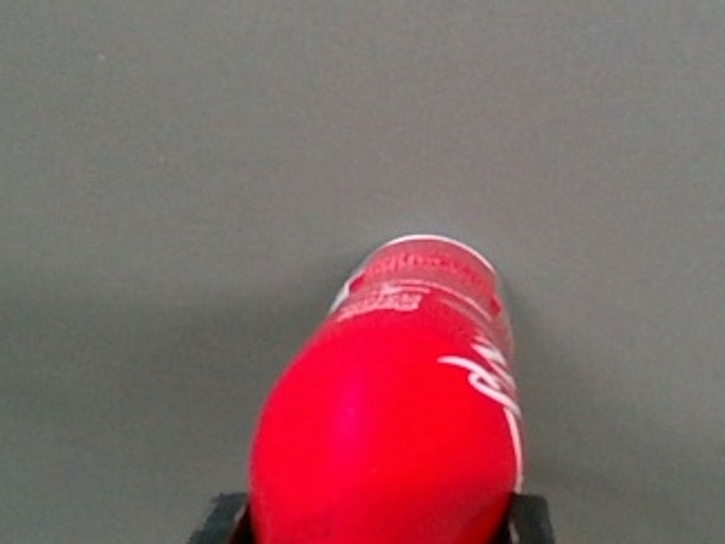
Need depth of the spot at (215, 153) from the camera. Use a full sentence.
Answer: The range from the camera to the spot at (215, 153) is 27 centimetres.
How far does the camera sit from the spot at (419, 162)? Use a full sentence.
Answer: From the lens, the spot at (419, 162) is about 26 centimetres away.
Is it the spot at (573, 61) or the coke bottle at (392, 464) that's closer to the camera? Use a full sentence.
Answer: Between the spot at (573, 61) and the coke bottle at (392, 464), the one more in the foreground is the coke bottle at (392, 464).
